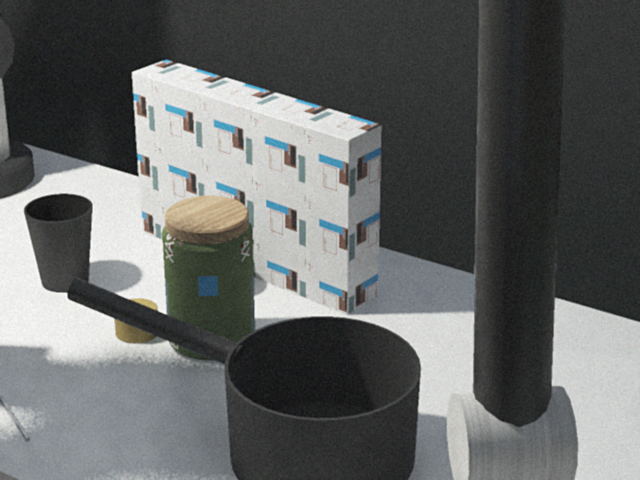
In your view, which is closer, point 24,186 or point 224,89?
point 224,89

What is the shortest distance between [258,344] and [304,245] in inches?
9.25

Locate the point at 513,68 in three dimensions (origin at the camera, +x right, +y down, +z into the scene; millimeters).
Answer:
(134, -118, 973)

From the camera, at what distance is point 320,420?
1.141 m

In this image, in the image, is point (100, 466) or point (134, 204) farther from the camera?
point (134, 204)

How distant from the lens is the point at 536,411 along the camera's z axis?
1.059 meters

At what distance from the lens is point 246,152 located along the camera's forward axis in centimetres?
149.5

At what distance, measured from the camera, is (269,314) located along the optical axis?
4.875 feet

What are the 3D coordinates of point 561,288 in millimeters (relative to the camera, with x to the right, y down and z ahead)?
(304, 61, 1773)

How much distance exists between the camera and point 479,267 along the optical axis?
1038 mm

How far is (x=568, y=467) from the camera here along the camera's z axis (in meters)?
1.066

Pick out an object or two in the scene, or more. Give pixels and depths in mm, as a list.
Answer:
- box (270, 170): 1481 mm
- jar (209, 267): 1350 mm

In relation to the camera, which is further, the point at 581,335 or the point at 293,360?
the point at 581,335

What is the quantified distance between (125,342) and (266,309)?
15.7cm

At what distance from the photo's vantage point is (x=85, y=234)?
1506 mm

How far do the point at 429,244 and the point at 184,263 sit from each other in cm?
57.9

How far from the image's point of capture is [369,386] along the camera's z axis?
4.286 ft

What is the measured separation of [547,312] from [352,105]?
0.847 metres
